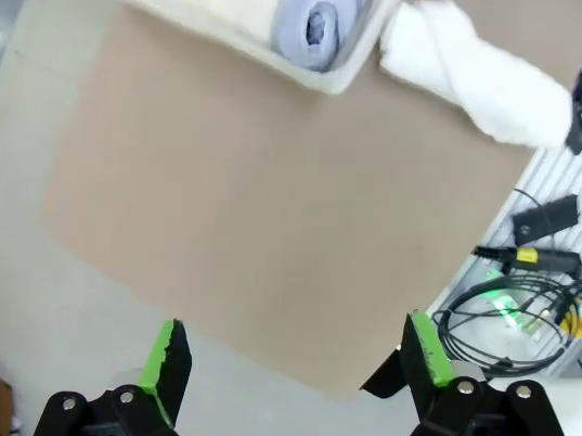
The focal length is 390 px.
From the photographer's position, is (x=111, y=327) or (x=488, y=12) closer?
(x=488, y=12)

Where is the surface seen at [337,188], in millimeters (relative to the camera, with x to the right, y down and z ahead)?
(59, -38, 497)

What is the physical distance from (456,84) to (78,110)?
1.617 ft

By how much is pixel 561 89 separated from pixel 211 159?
44.9 cm

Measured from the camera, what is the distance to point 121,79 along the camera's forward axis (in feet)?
1.557

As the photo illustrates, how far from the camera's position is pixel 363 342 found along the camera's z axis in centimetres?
56.0

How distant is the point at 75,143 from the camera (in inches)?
19.88

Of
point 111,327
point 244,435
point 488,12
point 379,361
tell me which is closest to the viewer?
point 488,12

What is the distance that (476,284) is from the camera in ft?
2.173

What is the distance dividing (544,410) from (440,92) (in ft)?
1.303

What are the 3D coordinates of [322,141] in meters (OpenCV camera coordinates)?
(0.039, -0.095, 0.481)

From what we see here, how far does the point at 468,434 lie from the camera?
0.091 m

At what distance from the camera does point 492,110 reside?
38.8cm

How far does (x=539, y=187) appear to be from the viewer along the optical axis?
0.615m

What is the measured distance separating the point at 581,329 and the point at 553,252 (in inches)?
7.13

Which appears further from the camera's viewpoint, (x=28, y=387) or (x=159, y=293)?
(x=28, y=387)

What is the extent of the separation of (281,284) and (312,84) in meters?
0.293

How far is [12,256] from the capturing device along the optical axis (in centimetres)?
159.5

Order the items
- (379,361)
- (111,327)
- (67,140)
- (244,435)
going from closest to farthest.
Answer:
1. (67,140)
2. (379,361)
3. (111,327)
4. (244,435)

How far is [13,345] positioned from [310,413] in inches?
66.96

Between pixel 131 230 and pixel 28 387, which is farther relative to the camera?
pixel 28 387

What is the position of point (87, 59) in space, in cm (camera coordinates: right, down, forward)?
(-79.4, -62.3, 130.9)

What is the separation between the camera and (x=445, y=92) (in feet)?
1.323
